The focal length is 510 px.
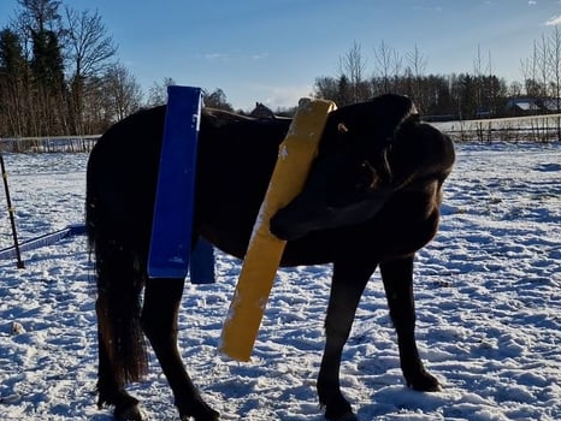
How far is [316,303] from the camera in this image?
4295mm

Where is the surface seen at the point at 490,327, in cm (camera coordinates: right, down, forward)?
(149, 83, 353)

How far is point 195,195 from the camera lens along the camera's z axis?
2376mm

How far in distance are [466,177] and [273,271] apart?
9.48 metres

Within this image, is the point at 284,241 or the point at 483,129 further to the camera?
the point at 483,129

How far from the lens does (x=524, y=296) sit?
407cm

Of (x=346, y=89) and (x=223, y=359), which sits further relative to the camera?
(x=223, y=359)

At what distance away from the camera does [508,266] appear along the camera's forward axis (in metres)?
4.91

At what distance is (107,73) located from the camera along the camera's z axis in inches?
89.5

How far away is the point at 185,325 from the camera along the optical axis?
397cm

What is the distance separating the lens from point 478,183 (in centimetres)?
994

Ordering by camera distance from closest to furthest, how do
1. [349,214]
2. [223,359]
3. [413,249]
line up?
1. [349,214]
2. [413,249]
3. [223,359]

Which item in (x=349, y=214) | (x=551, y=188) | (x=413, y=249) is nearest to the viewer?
(x=349, y=214)

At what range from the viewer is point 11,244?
6563 millimetres

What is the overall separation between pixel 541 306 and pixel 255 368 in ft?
7.50

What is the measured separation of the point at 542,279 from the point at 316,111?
3.39 m

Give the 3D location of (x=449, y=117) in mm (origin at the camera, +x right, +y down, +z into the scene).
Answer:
(779, -428, 2337)

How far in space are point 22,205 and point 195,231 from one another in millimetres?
7068

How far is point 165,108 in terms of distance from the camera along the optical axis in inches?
98.0

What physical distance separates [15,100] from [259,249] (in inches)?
54.9

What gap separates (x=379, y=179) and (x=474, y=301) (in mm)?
2518

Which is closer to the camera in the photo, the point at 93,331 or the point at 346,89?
the point at 346,89

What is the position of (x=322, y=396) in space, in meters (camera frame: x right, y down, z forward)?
(0.22, 0.96, 2.61)
